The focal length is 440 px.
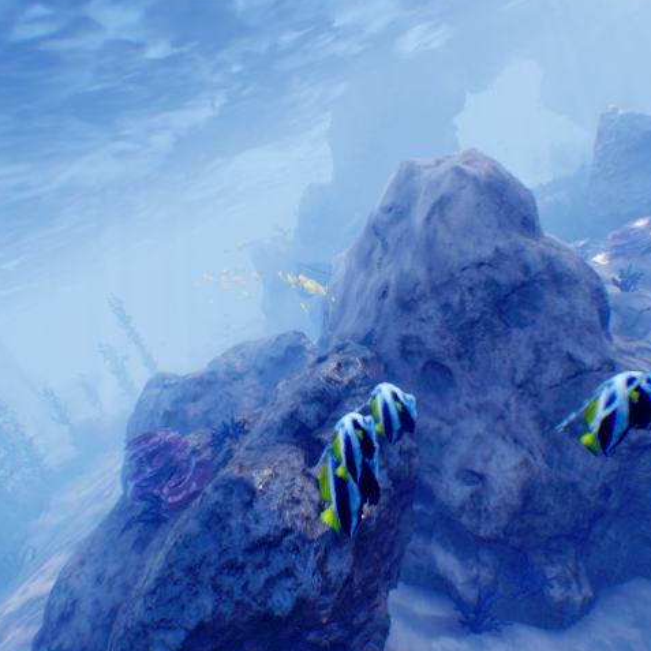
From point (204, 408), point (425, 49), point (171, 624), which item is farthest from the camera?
point (425, 49)

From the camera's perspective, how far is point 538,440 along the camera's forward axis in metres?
5.54

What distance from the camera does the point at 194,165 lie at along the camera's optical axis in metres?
27.9

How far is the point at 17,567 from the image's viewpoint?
536 inches

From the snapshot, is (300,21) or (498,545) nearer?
(498,545)

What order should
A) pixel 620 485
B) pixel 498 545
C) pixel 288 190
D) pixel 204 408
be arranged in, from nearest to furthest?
pixel 620 485
pixel 498 545
pixel 204 408
pixel 288 190

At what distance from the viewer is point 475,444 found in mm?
5591

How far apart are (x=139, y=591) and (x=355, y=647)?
2146mm

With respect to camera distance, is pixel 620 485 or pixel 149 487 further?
pixel 149 487

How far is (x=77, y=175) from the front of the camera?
20219 mm

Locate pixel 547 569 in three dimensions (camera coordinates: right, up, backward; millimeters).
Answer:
(2749, -2985, -5680)

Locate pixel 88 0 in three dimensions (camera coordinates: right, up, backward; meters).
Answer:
(-5.75, 7.89, -9.93)

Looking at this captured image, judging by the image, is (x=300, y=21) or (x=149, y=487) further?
(x=300, y=21)

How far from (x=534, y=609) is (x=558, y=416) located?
8.04ft

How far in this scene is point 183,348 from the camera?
51208 mm

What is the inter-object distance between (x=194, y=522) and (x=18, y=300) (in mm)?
52632

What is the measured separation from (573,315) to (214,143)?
81.1 ft

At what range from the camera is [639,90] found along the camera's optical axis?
2962 centimetres

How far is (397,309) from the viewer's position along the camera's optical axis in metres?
6.41

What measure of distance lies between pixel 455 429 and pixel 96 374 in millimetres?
43706

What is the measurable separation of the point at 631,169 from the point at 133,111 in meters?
17.7

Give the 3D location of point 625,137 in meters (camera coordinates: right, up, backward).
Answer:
(9.11, 5.75, -12.89)

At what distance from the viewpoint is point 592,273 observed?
249 inches
